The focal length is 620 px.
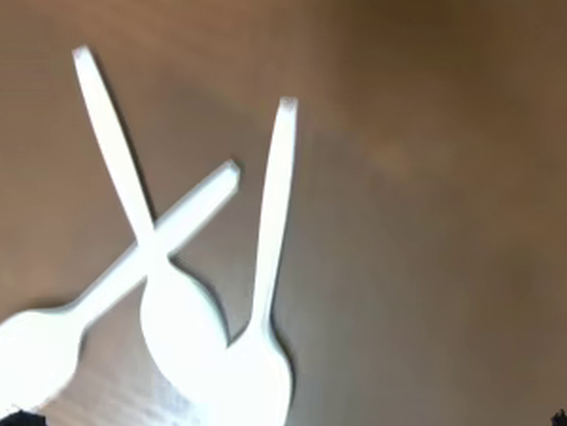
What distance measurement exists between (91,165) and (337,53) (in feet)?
0.409

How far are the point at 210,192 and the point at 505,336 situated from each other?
5.98 inches

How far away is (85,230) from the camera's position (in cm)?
29.2

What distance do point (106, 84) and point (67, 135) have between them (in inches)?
1.20

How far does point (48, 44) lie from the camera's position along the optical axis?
0.287 metres

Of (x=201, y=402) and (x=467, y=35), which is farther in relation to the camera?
(x=201, y=402)

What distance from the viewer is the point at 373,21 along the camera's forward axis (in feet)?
0.904

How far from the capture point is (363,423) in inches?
11.38

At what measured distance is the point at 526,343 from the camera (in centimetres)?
28.1

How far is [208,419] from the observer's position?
295 millimetres

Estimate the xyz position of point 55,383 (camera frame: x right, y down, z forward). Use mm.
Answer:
(-109, 82, 294)

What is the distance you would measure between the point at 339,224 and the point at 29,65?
6.37 inches

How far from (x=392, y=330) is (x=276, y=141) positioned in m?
0.103

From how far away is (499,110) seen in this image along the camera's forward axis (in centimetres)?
27.4

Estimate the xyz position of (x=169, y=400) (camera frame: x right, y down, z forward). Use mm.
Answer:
(-55, 91, 296)

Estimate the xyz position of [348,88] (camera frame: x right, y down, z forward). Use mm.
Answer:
(30, -56, 278)

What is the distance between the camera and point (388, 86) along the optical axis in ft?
0.909

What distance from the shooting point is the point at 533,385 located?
0.924ft

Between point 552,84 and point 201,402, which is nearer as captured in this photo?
point 552,84

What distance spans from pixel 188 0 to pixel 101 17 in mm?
41
